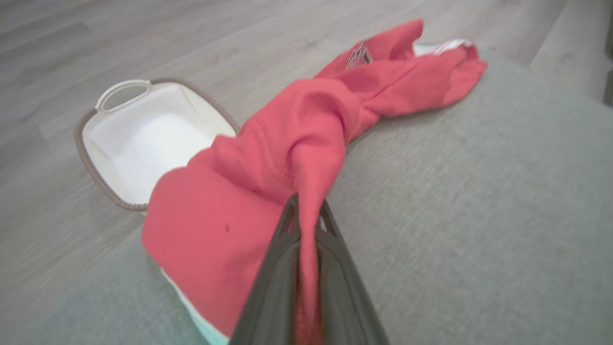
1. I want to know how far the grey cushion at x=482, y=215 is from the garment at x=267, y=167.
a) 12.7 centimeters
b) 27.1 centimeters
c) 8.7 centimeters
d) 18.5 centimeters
a) 12.7 centimeters
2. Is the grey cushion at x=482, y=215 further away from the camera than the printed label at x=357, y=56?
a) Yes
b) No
b) No
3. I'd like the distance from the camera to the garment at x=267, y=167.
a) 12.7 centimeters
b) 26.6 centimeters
a) 12.7 centimeters
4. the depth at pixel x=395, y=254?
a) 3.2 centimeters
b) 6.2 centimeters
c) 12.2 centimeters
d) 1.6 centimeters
c) 12.2 centimeters
